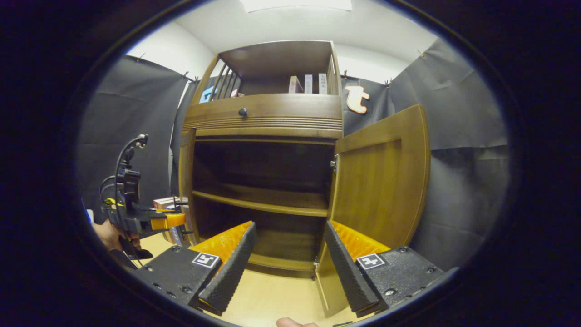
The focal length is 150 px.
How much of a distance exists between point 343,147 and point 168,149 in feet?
3.954

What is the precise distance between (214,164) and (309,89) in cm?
64.6

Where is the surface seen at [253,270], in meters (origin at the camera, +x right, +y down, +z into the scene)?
(-0.175, 0.532, 0.479)

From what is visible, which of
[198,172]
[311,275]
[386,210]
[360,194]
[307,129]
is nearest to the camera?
[386,210]

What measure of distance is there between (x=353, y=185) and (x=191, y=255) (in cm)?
26.7

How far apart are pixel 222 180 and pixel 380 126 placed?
78.8cm

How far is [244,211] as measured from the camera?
0.787 meters

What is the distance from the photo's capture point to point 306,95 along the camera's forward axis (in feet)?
1.261

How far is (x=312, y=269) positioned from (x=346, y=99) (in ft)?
4.016

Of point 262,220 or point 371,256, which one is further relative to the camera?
point 262,220

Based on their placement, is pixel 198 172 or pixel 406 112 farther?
pixel 198 172

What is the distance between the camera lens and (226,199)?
17.87 inches

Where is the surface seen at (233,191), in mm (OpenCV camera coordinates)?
(-242, 118, 568)

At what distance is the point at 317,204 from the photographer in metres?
0.488

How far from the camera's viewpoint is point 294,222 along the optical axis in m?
0.771

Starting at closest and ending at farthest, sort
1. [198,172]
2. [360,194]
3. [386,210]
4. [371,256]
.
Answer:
1. [371,256]
2. [386,210]
3. [360,194]
4. [198,172]

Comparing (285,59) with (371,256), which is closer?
(371,256)

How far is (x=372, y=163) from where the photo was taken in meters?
0.190

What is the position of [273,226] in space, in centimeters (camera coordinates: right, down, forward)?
(-10.9, 39.5, 77.8)

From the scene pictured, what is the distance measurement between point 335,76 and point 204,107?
0.487 meters

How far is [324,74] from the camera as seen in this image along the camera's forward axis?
0.616 metres

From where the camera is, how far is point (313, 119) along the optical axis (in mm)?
378

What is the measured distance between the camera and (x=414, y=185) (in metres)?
0.099
